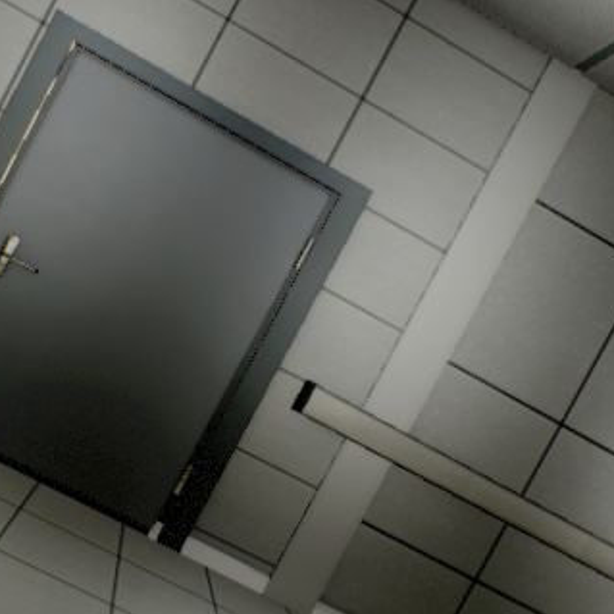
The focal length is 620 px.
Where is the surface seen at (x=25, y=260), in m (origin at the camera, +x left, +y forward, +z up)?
(1.45, 3.00, 0.24)

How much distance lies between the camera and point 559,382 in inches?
148

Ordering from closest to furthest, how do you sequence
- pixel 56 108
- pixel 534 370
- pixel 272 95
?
1. pixel 56 108
2. pixel 272 95
3. pixel 534 370

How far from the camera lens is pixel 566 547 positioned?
12.0 ft

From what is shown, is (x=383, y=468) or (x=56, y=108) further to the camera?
(x=383, y=468)

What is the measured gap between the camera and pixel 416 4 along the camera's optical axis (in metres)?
3.60

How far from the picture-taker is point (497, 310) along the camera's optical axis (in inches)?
145

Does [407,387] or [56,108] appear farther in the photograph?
[407,387]

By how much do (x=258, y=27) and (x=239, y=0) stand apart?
167 mm

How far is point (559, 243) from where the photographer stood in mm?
3774

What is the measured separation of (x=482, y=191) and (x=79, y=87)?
220 centimetres

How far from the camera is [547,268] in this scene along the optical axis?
12.3ft

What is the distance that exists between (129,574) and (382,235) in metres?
2.17

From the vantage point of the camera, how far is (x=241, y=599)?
117 inches

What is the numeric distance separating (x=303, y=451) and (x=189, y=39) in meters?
2.25

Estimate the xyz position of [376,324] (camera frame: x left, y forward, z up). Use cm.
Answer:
(-34, 349, -11)

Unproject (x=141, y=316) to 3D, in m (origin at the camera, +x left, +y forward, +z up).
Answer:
(0.88, 3.14, -0.06)

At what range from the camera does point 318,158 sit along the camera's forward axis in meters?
3.44

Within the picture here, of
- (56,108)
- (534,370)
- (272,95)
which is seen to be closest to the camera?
(56,108)

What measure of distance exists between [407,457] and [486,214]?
1381 millimetres

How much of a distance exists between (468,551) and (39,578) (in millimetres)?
2462

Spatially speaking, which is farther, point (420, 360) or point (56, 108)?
point (420, 360)

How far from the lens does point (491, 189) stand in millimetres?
3652
